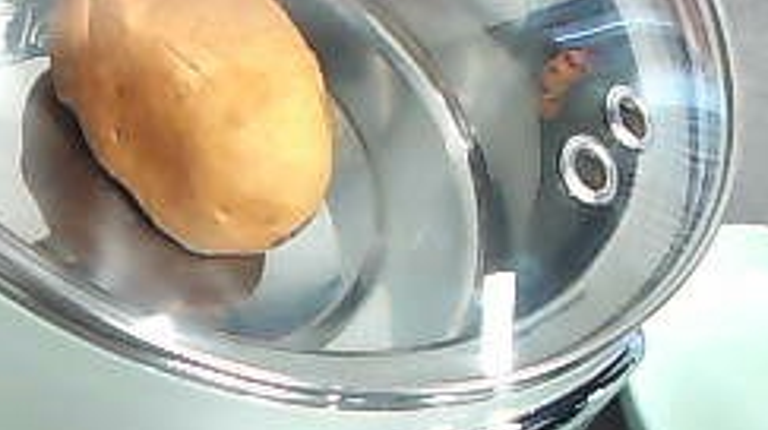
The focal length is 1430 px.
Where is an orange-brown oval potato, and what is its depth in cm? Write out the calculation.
Pixel: (188, 74)
Opposite edges: (107, 171), (281, 10)
Span in pixels = sqrt((281 - 107)^2 + (171 - 10)^2) = 237 px
Physical span: about 6.3 cm
Depth = focal length * physical span / span in pixels = 1430 * 6.3 / 237 = 38.0 cm
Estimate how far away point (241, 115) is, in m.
0.354
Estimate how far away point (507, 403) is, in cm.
29.5
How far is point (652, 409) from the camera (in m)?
0.475
